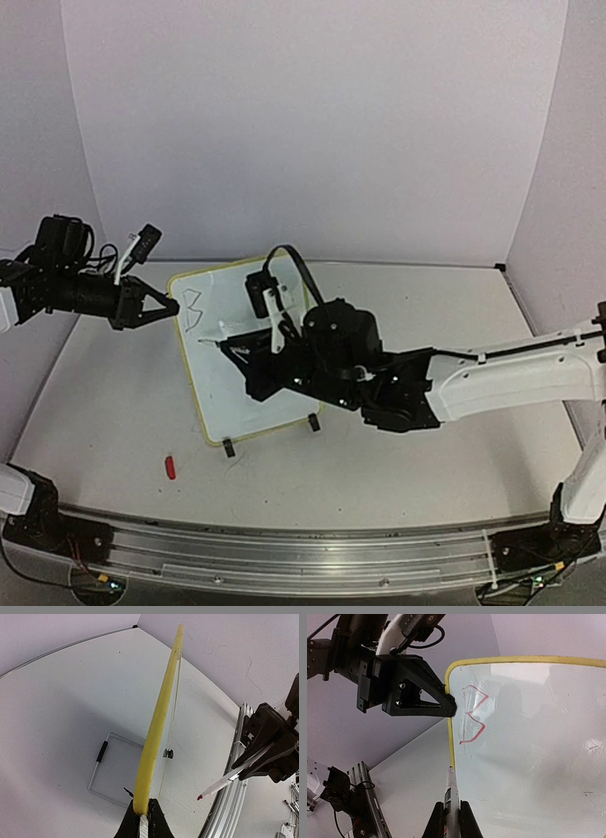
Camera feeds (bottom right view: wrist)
Work out whether pixel x=562, y=675 or pixel x=339, y=797 is the more distant one.
=> pixel x=339, y=797
What's the spatial distance between the white marker seen at x=452, y=789 and pixel x=487, y=623? Give it in centimetres. Leave out the unit.
=> 71.5
Compute the depth of the white marker seen at x=452, y=789 in camera coordinates. Give it in centimetres. Leave out the unit.
=> 10.2
Camera distance of pixel x=458, y=823? Give it in centimetres. Leave out the unit.
=> 7.3
Along the viewing direction, how far away is pixel x=487, y=623? Give it in centimetres. Leave out the unit.
=> 59.5
